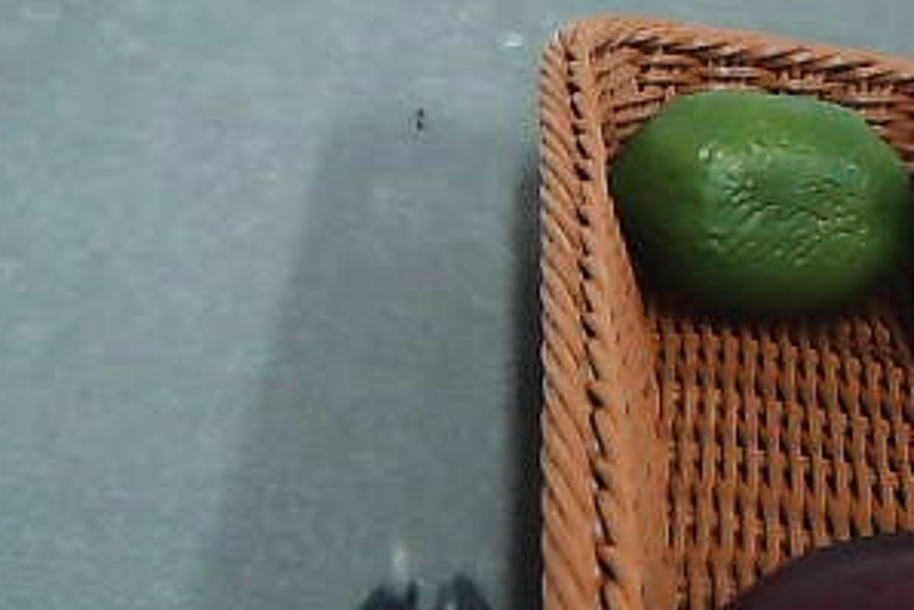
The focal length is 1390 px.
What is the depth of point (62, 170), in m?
0.409
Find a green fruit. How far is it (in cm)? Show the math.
Location: (762, 200)
Edge pixels: (763, 93), (763, 311)
Size in pixels = 311 − 93 = 218 px
Real size ≈ 5.5 cm
Distance = focal length × real size / size in pixels = 1390 × 5.5 / 218 = 35.1 cm
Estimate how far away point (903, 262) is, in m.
0.359
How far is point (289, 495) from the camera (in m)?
0.307
